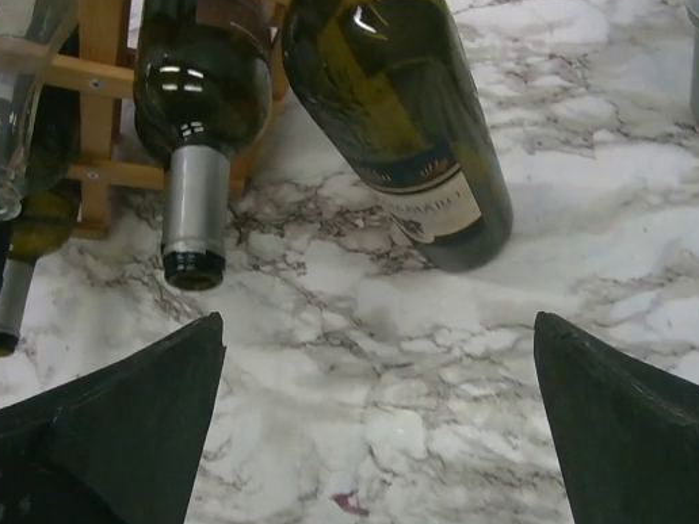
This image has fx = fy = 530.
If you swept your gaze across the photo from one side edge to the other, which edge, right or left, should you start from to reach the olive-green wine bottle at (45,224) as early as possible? Left
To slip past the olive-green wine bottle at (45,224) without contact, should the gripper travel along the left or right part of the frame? Right
